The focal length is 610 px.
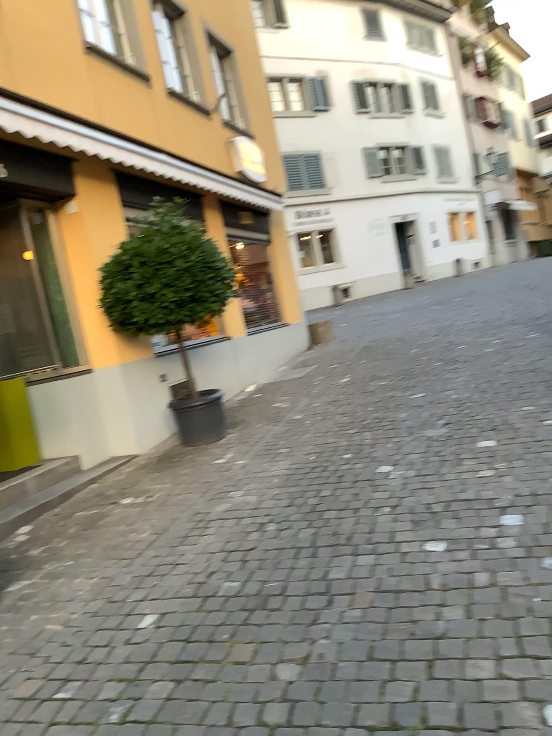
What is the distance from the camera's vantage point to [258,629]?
8.18ft

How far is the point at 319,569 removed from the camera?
2895mm

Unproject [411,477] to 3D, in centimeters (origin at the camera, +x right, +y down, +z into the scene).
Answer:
(86, 74, 385)

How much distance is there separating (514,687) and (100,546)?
2582 mm

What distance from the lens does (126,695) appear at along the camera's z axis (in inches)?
88.7

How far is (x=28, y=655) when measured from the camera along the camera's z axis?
8.78 feet

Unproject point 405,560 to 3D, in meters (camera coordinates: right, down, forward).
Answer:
(0.60, 0.92, 2.81)

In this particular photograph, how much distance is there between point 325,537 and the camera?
3.23 meters

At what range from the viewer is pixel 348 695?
79.4 inches

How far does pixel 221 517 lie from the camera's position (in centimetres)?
384

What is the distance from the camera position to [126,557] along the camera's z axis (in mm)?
3500

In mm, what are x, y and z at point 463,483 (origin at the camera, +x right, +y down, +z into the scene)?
(1095, 716, 3574)

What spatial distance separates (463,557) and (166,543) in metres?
1.72

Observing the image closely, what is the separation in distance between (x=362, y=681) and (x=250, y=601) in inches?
30.7

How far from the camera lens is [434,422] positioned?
492cm
